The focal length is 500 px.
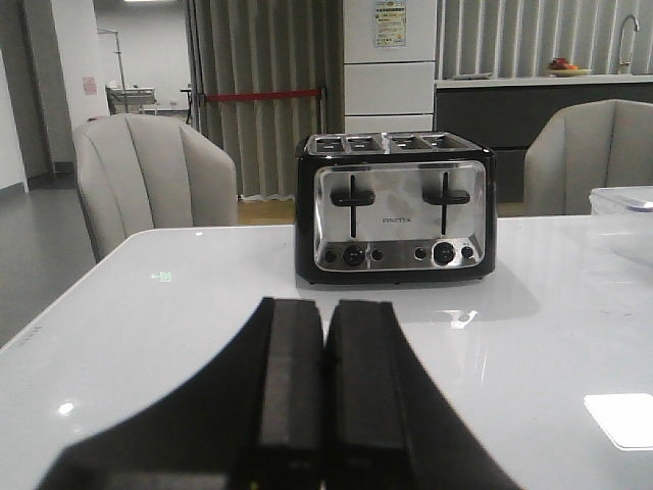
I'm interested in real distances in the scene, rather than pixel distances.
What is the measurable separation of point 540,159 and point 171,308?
133.5 cm

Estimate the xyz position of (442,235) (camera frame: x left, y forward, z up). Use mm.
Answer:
(-146, 636, -17)

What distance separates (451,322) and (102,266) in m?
0.515

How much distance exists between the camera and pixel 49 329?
22.49 inches

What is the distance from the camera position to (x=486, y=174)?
61.2 cm

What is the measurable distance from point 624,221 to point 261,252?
0.536 metres

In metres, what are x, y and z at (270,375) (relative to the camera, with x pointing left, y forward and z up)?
(0.010, 0.087, -0.026)

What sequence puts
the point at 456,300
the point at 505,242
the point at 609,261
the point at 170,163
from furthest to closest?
the point at 170,163, the point at 505,242, the point at 609,261, the point at 456,300

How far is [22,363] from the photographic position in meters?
0.501

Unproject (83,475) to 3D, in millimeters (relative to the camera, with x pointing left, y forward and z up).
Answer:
(28, 58, -29)

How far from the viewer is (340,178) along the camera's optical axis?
0.614m

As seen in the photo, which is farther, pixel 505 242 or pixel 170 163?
pixel 170 163

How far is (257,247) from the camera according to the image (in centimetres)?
81.7

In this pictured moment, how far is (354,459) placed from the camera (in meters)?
0.071

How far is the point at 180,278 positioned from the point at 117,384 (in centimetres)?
24.8

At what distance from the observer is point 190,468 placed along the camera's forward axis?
0.061m

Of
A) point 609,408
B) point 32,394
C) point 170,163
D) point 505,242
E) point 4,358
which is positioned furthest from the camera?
point 170,163

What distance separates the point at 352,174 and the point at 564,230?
1.480 ft

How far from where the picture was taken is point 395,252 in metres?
0.635

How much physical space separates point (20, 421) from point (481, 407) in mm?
380

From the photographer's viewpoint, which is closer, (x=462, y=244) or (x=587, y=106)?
(x=462, y=244)

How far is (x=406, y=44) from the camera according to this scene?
3031 millimetres

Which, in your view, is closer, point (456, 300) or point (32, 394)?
point (32, 394)
